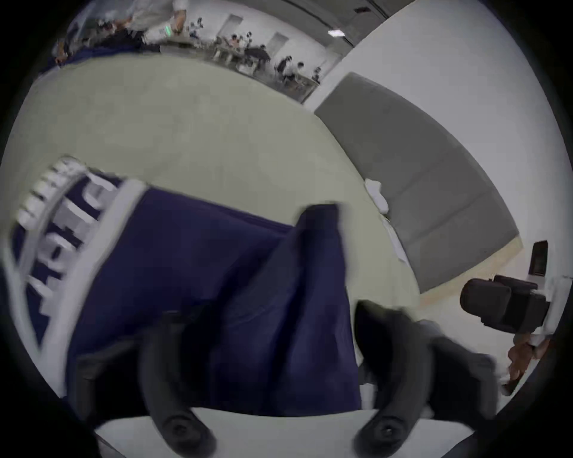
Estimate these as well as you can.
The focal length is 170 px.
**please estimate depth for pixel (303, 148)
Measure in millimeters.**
366 mm

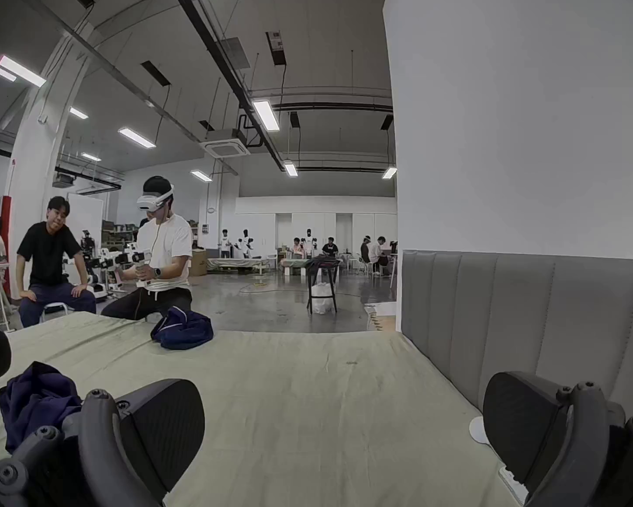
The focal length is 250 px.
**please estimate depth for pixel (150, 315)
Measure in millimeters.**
1332 mm

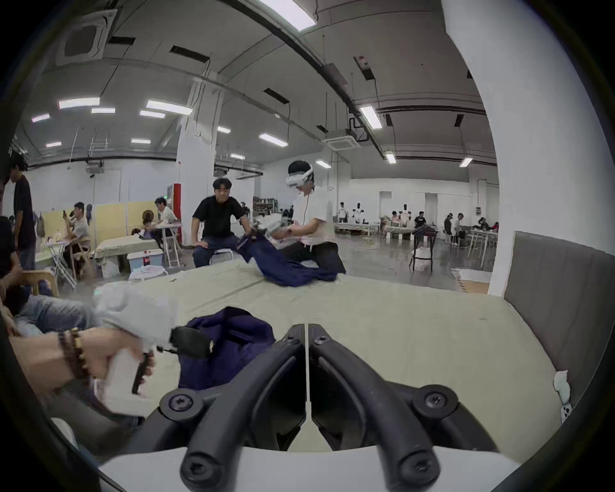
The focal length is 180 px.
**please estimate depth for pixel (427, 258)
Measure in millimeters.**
2572 mm

